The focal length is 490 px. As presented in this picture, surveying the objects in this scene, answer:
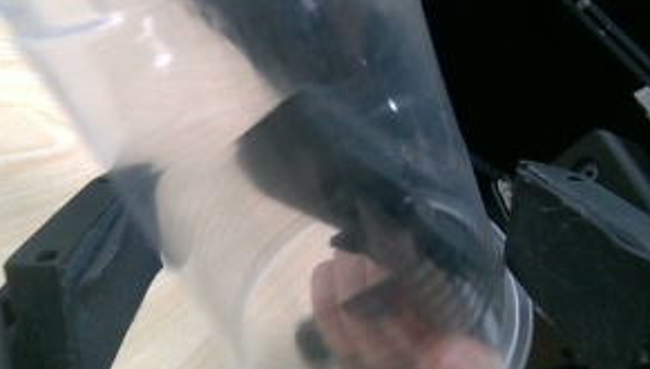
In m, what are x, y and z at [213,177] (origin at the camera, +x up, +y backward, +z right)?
(0.001, -0.103, -0.024)

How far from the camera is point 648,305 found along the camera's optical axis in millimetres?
65

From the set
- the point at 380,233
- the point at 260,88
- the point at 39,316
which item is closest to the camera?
the point at 39,316

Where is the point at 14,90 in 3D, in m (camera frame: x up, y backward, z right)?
(0.049, -0.240, -0.164)

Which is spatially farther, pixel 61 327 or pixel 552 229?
pixel 552 229

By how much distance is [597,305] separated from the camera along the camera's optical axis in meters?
0.076

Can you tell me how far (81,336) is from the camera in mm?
64

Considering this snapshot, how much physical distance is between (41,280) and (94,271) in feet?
0.033

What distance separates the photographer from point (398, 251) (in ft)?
0.374

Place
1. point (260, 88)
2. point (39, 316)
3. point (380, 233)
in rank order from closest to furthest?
point (39, 316), point (260, 88), point (380, 233)

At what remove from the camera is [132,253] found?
86 millimetres

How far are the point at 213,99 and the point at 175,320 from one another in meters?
0.170

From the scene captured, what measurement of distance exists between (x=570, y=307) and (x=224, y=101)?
0.221 ft

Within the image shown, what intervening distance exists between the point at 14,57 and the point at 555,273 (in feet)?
0.938

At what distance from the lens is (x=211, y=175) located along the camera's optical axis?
0.103m

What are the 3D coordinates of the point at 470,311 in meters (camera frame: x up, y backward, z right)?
(-0.031, -0.125, 0.036)

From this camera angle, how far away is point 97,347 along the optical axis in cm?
7.0

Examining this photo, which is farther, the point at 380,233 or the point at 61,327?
the point at 380,233

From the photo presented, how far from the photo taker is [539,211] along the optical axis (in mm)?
90

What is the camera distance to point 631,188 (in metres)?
0.155

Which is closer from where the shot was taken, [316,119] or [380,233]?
[316,119]
